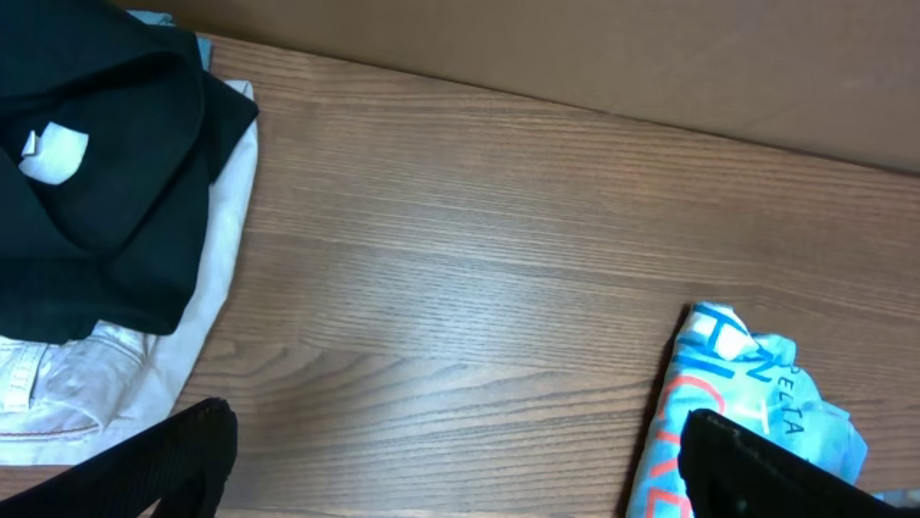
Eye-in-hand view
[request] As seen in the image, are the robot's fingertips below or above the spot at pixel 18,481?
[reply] above
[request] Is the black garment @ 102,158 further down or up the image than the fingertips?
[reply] up
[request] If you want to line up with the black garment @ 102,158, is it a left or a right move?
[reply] left
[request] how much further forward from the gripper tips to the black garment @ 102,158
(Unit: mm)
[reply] 175
